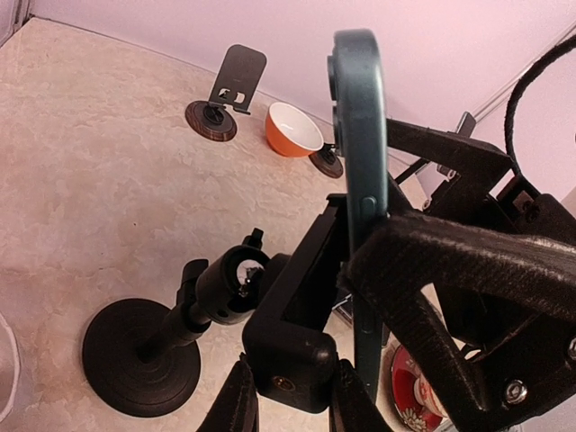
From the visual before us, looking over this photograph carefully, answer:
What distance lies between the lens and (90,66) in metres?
0.400

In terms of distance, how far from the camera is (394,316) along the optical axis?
0.199 ft

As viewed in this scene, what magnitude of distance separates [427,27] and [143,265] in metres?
0.747

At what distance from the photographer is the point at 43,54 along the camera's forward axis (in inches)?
13.75

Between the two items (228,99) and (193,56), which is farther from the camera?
(193,56)

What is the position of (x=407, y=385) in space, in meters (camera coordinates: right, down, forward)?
(0.178, 0.254, 0.410)

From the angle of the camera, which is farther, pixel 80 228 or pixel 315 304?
pixel 80 228

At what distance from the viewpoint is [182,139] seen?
440mm

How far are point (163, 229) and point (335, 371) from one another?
31.0 cm

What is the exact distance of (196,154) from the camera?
1.446ft

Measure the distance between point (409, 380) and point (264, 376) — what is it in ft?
1.440

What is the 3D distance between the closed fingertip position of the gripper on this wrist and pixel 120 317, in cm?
22.4

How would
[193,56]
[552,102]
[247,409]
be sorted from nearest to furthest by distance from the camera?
[247,409] → [193,56] → [552,102]

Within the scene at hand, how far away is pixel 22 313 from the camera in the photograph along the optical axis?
0.200 meters

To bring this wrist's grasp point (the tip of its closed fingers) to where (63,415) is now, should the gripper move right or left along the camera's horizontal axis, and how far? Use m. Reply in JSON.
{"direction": "left", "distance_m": 0.186}

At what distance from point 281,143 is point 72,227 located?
0.355 meters

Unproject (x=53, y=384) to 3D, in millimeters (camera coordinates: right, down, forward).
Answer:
(-196, 140, 187)

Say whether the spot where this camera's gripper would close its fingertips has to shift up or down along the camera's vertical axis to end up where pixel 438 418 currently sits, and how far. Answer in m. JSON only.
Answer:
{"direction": "down", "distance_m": 0.271}

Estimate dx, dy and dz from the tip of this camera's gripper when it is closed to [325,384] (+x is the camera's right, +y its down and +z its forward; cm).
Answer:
(0.8, -0.6, -1.9)

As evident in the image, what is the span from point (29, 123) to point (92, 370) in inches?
11.83

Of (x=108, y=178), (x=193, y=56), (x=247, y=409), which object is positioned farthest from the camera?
(x=193, y=56)

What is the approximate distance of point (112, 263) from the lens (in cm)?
28.4

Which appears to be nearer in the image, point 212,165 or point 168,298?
point 168,298

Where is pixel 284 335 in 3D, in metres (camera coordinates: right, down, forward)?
(-0.001, 0.030, 0.078)

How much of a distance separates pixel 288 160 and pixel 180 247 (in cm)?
29.1

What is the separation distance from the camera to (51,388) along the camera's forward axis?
184mm

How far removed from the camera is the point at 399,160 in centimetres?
95.1
